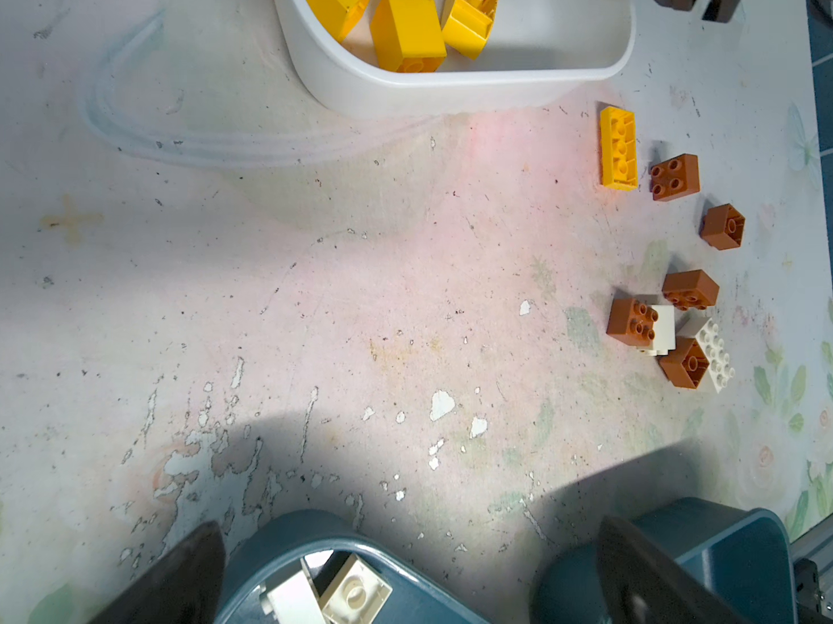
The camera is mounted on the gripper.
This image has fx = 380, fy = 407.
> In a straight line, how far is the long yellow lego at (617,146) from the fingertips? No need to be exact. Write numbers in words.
thirty-six centimetres
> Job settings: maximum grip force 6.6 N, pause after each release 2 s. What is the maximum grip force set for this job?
The maximum grip force is 6.6 N.
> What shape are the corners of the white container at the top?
Rounded
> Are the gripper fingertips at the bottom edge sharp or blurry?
Blurry and out of focus
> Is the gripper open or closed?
Open
